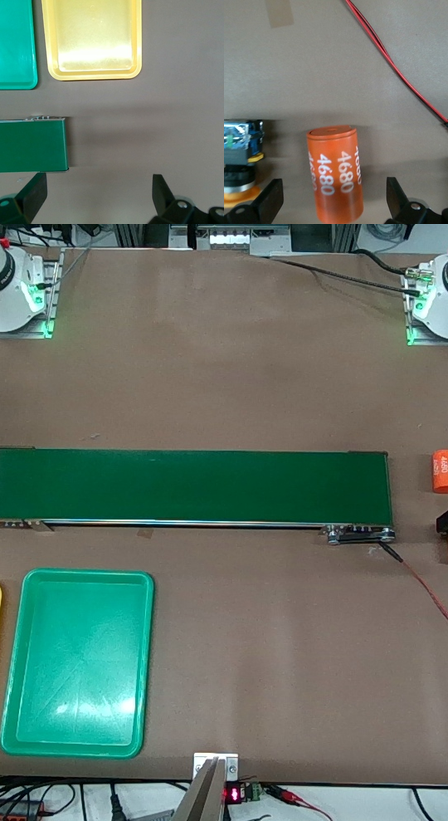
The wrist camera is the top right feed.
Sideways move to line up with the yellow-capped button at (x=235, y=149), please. left 9.0 centimetres
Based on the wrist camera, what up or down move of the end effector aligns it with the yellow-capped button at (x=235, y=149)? up 3.0 centimetres
